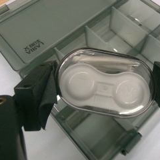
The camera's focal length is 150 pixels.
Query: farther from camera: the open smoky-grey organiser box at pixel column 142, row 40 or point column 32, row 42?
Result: Point column 32, row 42.
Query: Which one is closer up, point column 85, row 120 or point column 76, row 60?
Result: Point column 76, row 60.
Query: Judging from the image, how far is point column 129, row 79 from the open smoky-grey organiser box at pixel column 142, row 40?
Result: 112 mm.
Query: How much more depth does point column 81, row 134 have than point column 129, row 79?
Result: 95 mm.
